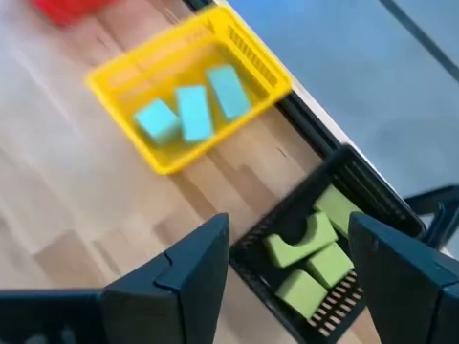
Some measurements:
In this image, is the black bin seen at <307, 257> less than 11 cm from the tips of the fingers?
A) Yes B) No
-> B
